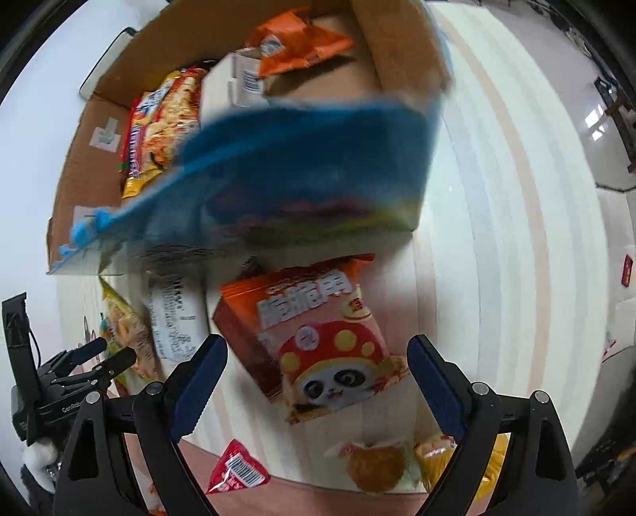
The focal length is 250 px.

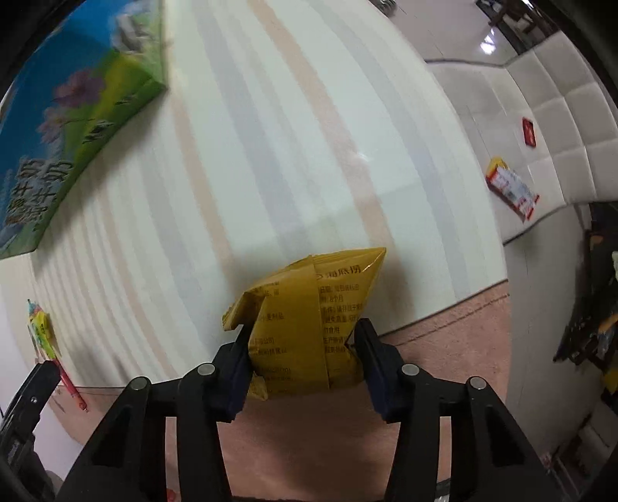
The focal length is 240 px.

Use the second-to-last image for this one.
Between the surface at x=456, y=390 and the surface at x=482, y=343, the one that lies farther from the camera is the surface at x=482, y=343.
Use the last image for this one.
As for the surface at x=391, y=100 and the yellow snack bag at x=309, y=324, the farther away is the surface at x=391, y=100.
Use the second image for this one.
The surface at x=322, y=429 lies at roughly 6.4 inches from the camera.
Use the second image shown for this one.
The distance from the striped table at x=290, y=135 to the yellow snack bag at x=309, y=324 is 4.2 inches.
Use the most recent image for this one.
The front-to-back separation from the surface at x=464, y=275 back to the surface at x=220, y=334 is 0.9 inches.
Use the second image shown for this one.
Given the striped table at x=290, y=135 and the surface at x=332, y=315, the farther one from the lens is the striped table at x=290, y=135.
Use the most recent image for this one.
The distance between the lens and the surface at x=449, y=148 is 4.7 inches.
